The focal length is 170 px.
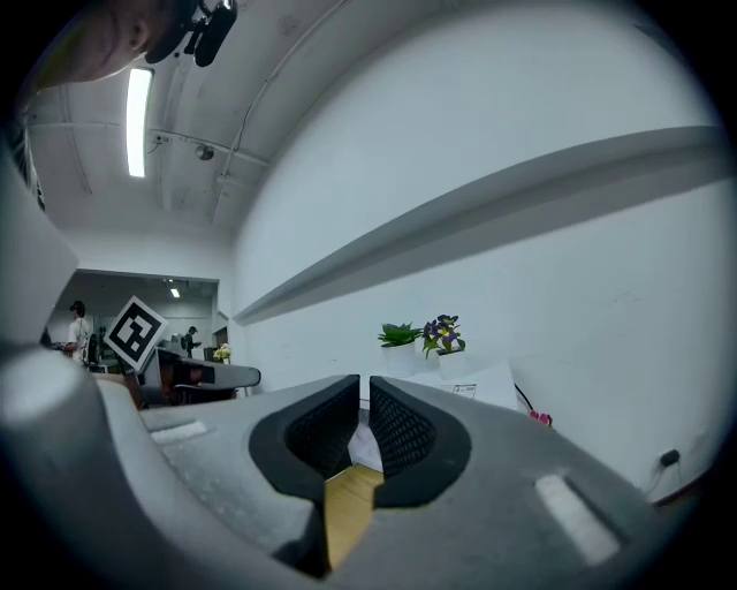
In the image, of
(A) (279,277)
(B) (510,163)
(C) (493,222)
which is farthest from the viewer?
(A) (279,277)

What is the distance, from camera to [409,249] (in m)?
0.673

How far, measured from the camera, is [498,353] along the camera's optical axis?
1.504 feet

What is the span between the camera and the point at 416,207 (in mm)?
493

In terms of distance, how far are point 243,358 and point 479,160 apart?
10.944 feet

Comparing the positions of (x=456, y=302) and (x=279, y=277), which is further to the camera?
(x=279, y=277)

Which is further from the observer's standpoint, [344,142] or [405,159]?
[344,142]

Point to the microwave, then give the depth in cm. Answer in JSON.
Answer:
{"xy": [489, 383], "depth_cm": 30.3}

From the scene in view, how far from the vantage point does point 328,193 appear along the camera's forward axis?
2.563 feet

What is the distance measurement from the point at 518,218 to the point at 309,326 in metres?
1.196

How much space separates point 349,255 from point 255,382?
65.6 centimetres

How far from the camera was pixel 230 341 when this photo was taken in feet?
7.558

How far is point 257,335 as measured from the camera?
72.92 inches

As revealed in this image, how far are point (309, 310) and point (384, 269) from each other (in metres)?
0.624

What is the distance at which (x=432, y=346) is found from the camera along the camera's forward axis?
408mm

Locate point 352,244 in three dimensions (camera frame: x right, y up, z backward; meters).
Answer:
(-0.060, 0.196, -0.690)

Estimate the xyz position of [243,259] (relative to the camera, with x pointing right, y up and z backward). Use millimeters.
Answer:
(-1524, 409, -1857)

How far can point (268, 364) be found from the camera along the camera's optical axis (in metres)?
1.617
